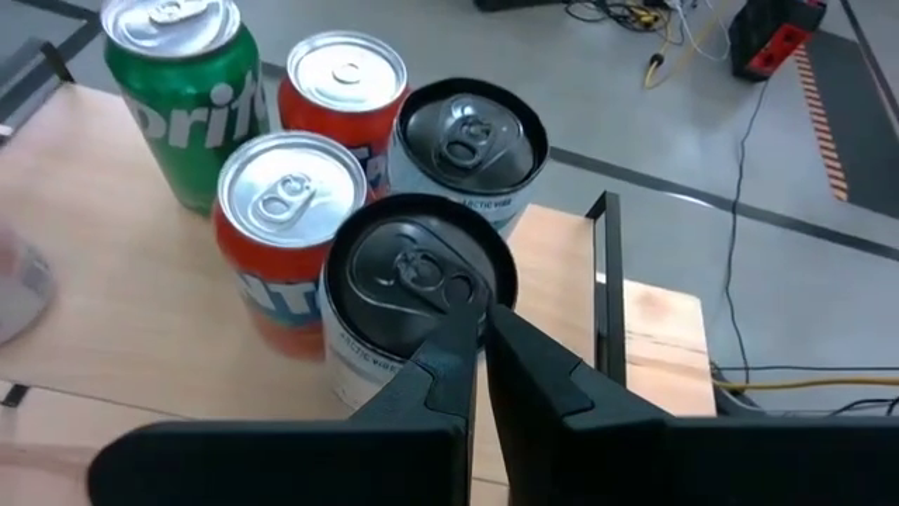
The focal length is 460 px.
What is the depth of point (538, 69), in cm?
203.3
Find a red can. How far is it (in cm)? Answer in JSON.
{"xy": [344, 85], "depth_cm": 20.8}
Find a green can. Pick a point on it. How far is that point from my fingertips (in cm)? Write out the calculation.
Where the fingertips would meet: pixel (491, 326), depth ~ 10.9 cm
Green can: pixel (180, 76), depth ~ 20.1 cm
Ahead = object depth - fingertip depth = 20.1 - 10.9 = 9.2 cm
Right of the fingertips ~ -12.9 cm
Down from the fingertips ~ -9.5 cm
Distance = sqrt(ahead**2 + right**2 + down**2) = sqrt(9.2**2 + (-12.9)**2 + (-9.5)**2) = 18.5 cm
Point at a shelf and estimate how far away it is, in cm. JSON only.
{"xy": [639, 331], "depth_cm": 47.9}
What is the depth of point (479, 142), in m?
0.156
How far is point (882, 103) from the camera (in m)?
2.396
